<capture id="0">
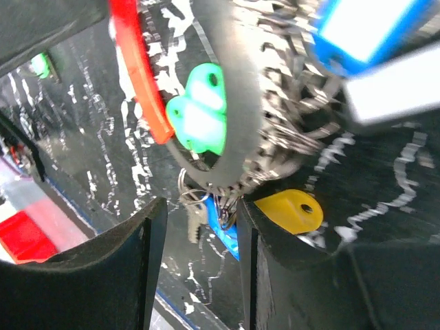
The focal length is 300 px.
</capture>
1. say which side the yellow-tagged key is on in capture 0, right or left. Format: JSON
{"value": "right"}
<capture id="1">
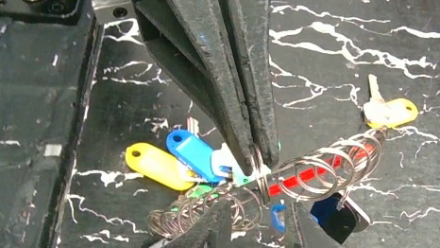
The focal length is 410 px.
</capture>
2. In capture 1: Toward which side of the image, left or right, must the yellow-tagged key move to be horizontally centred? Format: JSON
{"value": "right"}
